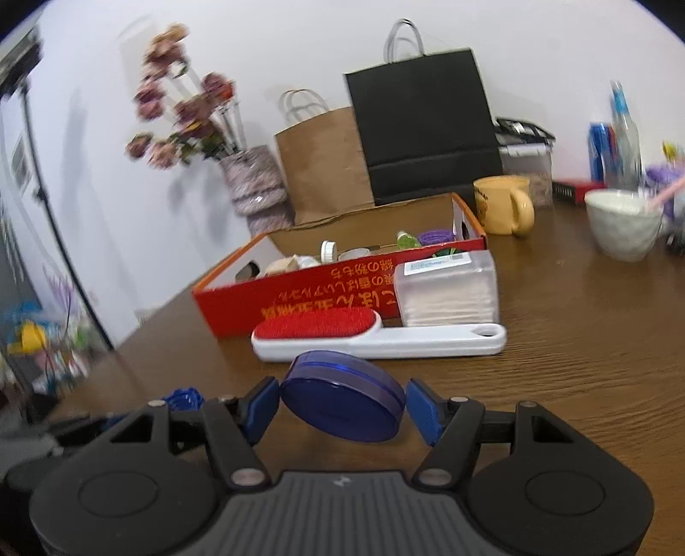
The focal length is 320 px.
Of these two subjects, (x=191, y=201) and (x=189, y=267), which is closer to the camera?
(x=191, y=201)

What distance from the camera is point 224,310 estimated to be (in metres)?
0.352

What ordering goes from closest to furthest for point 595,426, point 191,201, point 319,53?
point 595,426, point 319,53, point 191,201

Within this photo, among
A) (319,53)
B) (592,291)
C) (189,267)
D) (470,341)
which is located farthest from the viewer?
(189,267)

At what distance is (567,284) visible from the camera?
0.277 m

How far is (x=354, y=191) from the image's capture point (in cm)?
62.5

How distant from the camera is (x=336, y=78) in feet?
1.878

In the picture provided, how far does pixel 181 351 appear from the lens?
15.17 inches

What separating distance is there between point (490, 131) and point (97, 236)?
4.866 ft

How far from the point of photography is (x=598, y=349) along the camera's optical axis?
0.628ft

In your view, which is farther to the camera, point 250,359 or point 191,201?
point 191,201

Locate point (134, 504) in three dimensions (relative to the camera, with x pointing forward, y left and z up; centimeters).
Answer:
(4.0, 3.8, -3.5)

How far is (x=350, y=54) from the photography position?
20.93 inches

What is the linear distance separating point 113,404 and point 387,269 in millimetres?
367

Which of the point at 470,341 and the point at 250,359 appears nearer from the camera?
the point at 470,341

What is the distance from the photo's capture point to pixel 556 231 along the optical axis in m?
0.397

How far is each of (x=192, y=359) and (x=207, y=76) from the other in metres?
0.537

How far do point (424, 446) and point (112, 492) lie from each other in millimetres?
175

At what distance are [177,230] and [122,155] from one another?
376mm

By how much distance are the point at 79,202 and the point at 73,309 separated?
832mm

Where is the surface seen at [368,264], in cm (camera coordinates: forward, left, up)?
(28.9, -2.3, 4.0)

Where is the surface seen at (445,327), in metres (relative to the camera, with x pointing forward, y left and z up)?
(0.245, -0.081, -0.015)

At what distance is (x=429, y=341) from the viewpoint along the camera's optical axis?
239 millimetres
